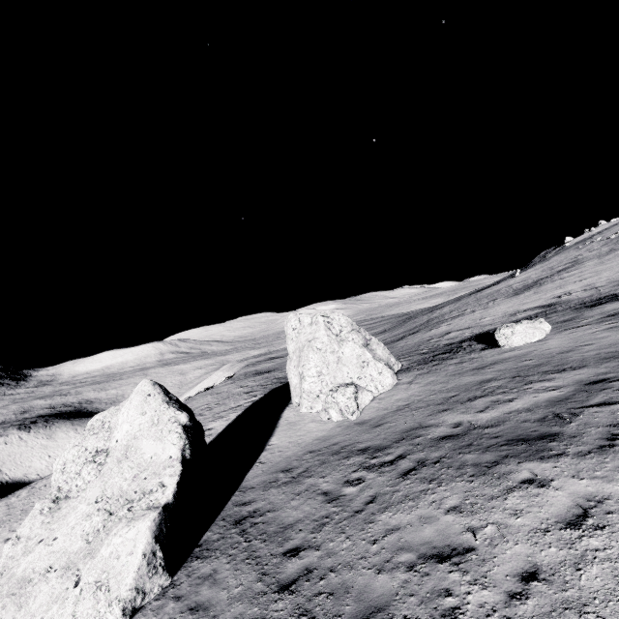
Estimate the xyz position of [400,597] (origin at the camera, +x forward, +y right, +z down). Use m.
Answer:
(5.51, 1.63, 5.12)

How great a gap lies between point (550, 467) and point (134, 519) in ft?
35.5

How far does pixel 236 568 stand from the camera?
8.21 meters

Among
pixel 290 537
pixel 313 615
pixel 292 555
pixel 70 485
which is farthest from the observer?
pixel 70 485

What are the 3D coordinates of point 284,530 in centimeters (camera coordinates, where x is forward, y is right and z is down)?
(897, -71, 640)

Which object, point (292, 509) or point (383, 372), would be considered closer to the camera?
point (292, 509)

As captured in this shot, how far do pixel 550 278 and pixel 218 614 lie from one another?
44662 mm

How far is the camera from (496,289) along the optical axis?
46.4m

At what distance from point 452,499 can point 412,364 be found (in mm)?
14813

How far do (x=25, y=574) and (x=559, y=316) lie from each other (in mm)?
28076

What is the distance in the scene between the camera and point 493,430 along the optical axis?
930 cm

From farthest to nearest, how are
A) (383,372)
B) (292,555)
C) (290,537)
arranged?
(383,372), (290,537), (292,555)

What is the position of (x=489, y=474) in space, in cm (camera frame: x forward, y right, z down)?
(730, 425, 389)

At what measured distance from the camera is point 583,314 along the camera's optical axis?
1905cm

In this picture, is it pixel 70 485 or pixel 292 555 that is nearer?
pixel 292 555

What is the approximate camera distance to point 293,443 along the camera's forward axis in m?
15.8

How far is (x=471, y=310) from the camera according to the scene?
119 feet

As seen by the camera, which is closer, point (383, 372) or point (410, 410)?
point (410, 410)

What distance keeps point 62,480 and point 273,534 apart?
8.20 m

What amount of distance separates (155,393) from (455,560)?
11.5 m

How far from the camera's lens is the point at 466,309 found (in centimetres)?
3916

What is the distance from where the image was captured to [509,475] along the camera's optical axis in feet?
22.9

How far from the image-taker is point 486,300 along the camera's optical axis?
39469 mm
